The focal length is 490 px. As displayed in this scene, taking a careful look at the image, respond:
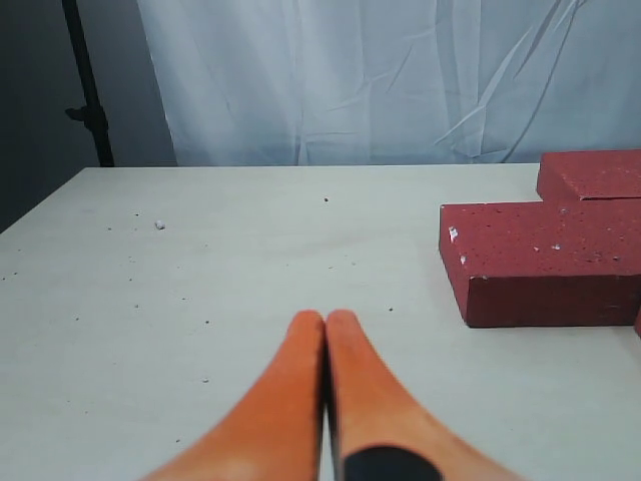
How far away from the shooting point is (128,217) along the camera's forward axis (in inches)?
23.49

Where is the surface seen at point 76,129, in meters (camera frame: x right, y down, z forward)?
(-0.391, -0.143, 0.803)

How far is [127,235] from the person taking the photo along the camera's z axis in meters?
0.557

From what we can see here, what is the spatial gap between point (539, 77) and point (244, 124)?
42.8cm

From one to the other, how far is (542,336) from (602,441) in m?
0.094

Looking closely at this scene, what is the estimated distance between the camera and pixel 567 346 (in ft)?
1.230

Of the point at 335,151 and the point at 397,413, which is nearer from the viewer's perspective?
the point at 397,413

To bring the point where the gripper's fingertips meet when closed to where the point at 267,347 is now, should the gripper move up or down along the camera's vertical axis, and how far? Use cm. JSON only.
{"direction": "down", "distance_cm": 7.0}

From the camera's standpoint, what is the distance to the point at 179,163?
81.3 cm

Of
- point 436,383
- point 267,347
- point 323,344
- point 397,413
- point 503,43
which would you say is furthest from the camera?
point 503,43

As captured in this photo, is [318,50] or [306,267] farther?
[318,50]

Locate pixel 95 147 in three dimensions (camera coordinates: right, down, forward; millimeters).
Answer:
(-358, -113, 796)

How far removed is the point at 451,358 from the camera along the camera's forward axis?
37.0 centimetres

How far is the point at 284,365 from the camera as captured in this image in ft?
0.294

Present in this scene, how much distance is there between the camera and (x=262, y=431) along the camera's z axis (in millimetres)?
69

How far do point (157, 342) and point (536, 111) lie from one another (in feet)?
1.939

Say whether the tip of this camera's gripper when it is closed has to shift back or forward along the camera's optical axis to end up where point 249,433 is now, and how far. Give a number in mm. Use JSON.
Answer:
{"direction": "back", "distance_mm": 51}

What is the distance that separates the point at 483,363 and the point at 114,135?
682mm

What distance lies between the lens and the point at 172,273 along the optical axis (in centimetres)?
48.6

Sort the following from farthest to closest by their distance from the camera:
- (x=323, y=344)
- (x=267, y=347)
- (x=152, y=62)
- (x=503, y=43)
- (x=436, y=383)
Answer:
(x=152, y=62)
(x=503, y=43)
(x=267, y=347)
(x=436, y=383)
(x=323, y=344)

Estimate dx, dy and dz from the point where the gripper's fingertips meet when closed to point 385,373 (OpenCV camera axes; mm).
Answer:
(10, -5, -33)

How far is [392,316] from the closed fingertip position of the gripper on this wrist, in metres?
0.304

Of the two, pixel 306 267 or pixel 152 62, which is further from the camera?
pixel 152 62

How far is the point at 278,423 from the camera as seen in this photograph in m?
0.071

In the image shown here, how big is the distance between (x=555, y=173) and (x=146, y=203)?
0.483m

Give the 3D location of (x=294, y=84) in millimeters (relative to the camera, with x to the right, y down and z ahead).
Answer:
(-35, -196, 724)

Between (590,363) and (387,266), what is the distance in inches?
7.29
